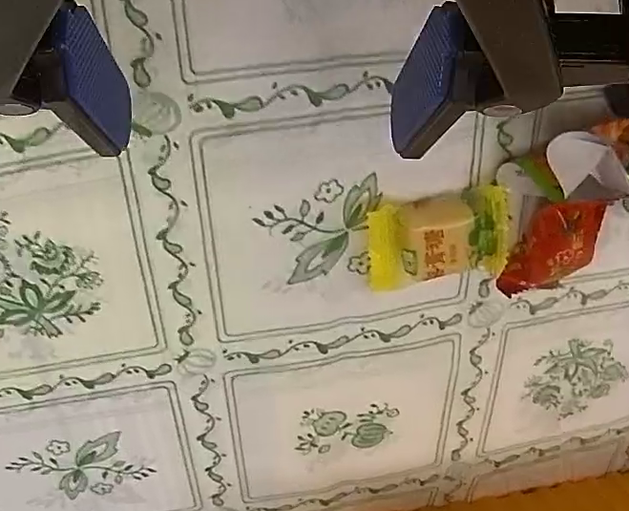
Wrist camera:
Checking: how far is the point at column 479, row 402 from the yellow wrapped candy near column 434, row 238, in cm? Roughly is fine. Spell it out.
Nine centimetres
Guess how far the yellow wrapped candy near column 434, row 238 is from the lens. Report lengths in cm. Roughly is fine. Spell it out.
Twenty centimetres
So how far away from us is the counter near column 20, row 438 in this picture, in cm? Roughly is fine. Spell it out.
Twenty-three centimetres
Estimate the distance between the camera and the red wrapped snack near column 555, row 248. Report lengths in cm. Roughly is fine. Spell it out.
Twenty-one centimetres
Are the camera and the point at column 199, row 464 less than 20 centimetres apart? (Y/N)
N
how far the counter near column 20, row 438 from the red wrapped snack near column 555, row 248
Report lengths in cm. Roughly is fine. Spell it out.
Nineteen centimetres
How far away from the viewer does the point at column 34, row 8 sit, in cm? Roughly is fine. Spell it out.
Seven centimetres
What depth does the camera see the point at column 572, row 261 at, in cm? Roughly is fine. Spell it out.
Twenty-one centimetres
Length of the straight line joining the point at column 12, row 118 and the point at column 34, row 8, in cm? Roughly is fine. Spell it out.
Eleven centimetres
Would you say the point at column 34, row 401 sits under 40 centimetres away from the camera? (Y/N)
Y
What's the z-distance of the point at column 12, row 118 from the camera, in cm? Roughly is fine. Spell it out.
Seventeen centimetres
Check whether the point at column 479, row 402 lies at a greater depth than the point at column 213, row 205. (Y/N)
Y
